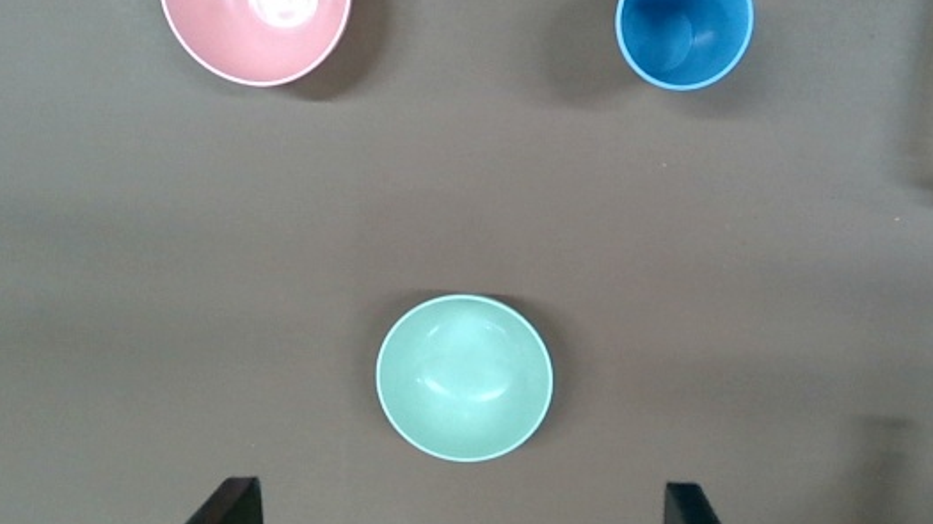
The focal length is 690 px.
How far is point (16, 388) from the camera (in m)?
0.602
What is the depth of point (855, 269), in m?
0.552
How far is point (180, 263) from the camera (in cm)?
57.3
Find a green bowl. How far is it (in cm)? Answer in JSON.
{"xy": [464, 370], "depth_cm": 57.7}
